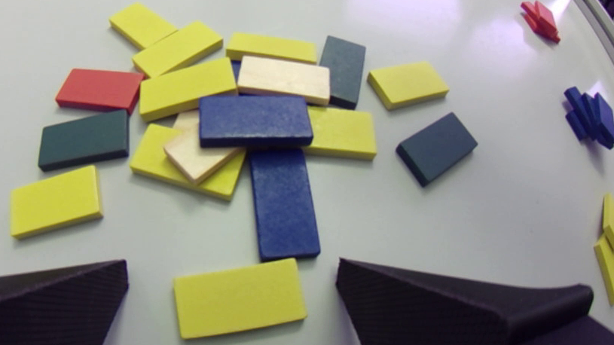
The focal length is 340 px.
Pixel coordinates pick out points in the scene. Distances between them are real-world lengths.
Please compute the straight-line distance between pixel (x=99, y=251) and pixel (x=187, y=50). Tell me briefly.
The estimated distance from pixel (x=187, y=50) to pixel (x=99, y=251) is 3.9 in.

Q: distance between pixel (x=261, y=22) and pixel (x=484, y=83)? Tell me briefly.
Straight-line distance, pixel (x=261, y=22) to pixel (x=484, y=83): 5.4 in.

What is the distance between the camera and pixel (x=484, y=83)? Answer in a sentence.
Seen from the camera, pixel (x=484, y=83) lies at a depth of 7.3 in.

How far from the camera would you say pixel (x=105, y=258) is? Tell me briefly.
Pixel (x=105, y=258) is at a depth of 4.1 in.

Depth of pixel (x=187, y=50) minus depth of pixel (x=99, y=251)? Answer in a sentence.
Relative to the camera, pixel (x=187, y=50) is deeper than pixel (x=99, y=251) by 1.7 in.

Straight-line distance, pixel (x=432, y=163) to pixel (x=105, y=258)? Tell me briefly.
The 3D distance between pixel (x=432, y=163) and pixel (x=105, y=258) comes to 5.4 in.

